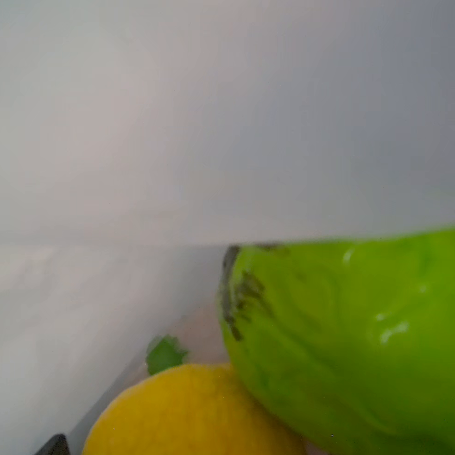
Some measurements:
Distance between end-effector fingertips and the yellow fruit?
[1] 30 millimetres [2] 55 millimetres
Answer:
[1]
